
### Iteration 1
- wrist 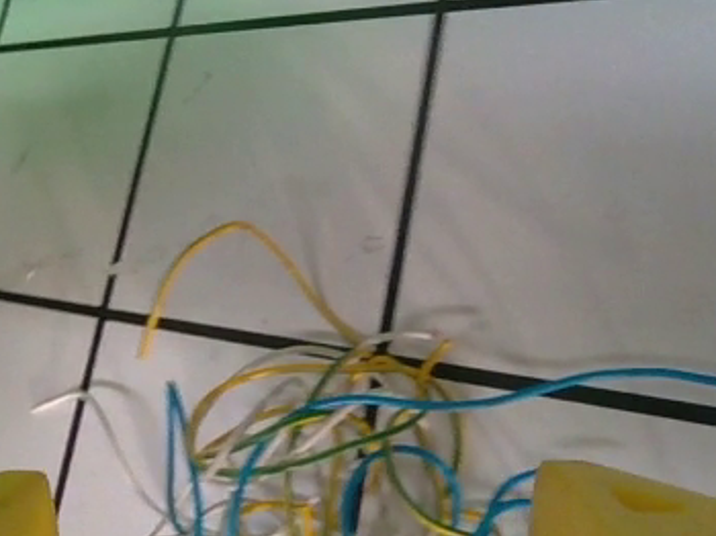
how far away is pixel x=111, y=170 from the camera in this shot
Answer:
About 27.0 cm

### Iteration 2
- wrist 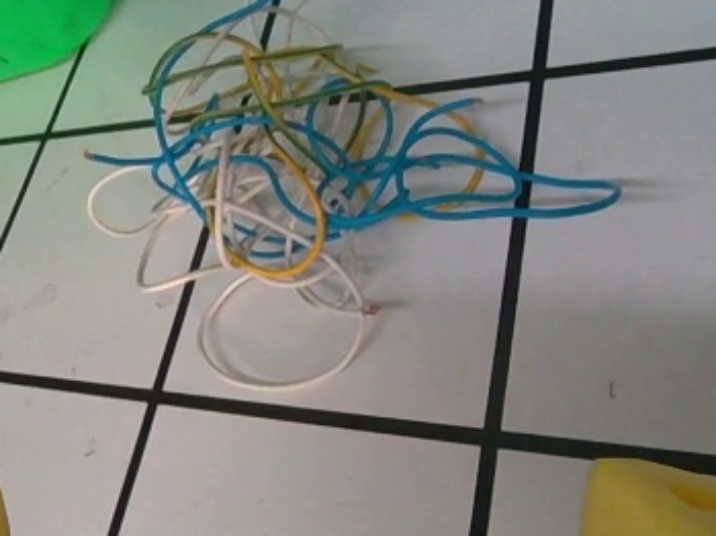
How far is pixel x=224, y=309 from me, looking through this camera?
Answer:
About 23.7 cm
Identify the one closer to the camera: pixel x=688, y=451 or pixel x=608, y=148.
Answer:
Pixel x=688, y=451

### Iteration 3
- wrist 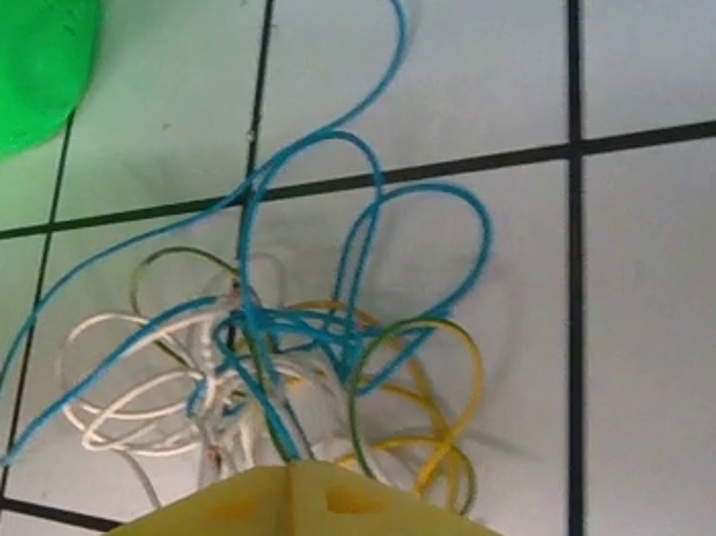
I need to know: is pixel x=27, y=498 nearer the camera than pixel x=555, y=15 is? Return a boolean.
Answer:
False
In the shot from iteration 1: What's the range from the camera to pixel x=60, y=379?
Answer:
About 25.8 cm
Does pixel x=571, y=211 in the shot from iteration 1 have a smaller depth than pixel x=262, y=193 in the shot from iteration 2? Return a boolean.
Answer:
True
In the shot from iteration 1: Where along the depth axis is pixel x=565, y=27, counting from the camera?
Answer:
About 20.9 cm
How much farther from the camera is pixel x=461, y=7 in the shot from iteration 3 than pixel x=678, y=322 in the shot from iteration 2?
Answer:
3.6 cm
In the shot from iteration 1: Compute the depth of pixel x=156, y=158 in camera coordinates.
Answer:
About 26.2 cm
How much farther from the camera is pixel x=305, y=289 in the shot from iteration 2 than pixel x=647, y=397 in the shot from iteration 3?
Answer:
5.2 cm
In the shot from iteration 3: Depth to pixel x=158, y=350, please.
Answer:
About 25.0 cm
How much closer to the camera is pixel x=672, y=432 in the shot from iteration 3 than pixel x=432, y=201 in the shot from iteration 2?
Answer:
5.1 cm
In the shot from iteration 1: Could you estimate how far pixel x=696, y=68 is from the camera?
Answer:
About 19.3 cm
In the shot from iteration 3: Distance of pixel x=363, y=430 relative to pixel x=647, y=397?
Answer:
About 6.7 cm
